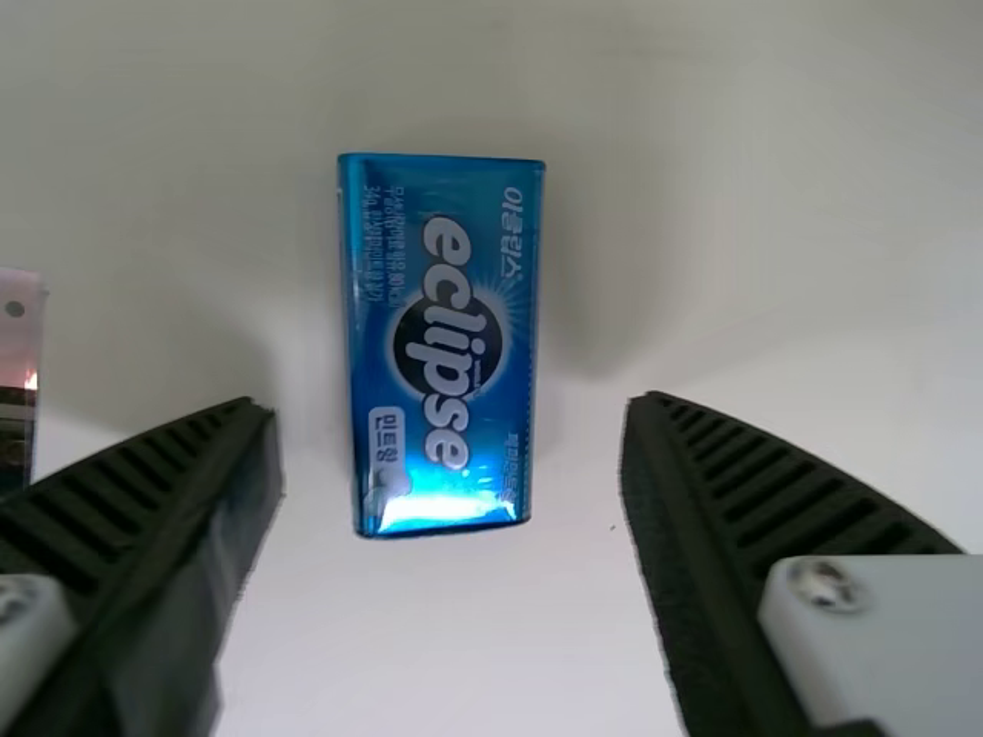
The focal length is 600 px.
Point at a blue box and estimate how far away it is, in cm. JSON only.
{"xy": [438, 229], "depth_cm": 10.6}
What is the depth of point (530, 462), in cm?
12.3
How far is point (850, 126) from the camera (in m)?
0.130
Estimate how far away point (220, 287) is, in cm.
11.6
